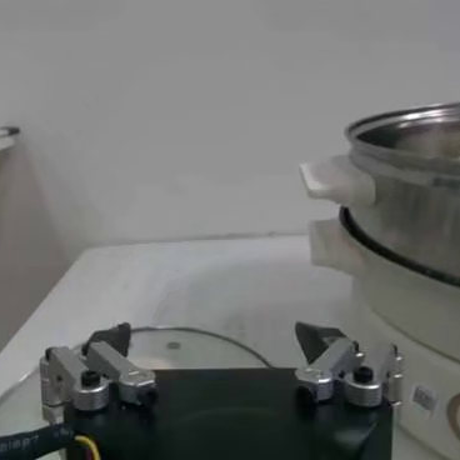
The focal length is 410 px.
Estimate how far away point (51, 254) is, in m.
0.77
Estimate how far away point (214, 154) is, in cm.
66.5
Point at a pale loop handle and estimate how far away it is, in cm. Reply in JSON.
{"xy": [336, 183], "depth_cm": 29.0}
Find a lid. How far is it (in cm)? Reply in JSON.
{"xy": [165, 346], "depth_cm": 43.9}
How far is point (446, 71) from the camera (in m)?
0.58
